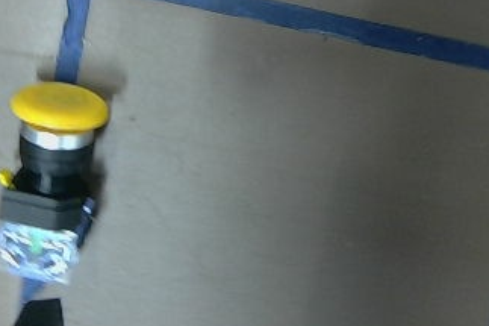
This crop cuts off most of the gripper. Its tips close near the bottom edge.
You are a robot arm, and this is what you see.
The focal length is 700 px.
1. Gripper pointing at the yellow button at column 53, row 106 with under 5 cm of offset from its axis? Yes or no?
no
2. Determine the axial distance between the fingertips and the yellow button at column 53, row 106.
118 mm
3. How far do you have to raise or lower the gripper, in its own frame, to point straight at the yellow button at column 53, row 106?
26 mm up
